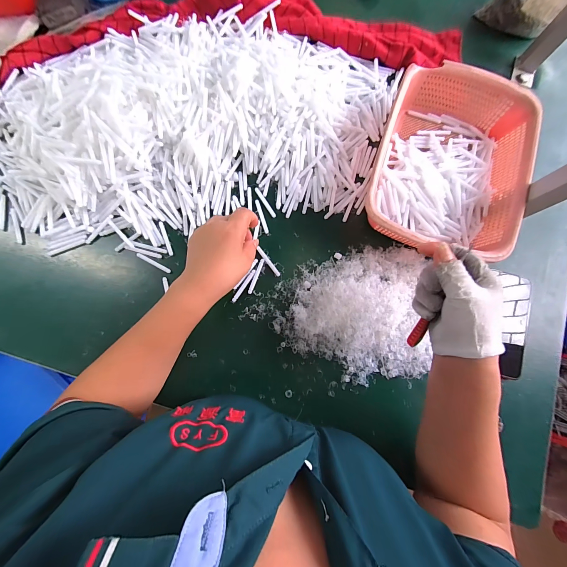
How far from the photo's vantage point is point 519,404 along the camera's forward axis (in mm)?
398

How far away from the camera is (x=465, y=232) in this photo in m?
0.418

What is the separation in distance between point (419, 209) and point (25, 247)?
0.622 metres

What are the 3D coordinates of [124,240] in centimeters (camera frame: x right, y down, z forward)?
(-24.8, -6.6, 42.1)

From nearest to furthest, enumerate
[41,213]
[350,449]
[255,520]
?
[255,520]
[350,449]
[41,213]

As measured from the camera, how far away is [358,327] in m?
0.384

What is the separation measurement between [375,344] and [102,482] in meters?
0.339

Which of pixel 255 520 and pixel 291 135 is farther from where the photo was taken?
pixel 291 135

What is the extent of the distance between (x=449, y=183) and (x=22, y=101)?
696 mm

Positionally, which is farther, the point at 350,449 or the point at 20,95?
the point at 20,95

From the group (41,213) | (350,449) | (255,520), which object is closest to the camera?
(255,520)

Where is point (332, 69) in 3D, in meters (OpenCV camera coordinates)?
(0.088, -0.373, 0.471)

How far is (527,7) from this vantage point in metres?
0.451

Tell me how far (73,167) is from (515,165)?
2.169ft

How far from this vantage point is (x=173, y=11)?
1.578ft

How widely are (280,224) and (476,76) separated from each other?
375 mm

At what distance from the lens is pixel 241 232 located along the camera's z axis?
13.05 inches

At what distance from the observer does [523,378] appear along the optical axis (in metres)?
0.399

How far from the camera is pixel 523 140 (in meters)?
0.399

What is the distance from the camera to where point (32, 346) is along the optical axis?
0.392 m

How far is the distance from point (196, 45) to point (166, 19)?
7.1 centimetres

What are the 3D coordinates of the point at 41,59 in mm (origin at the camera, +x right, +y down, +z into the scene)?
(-408, -378, 464)
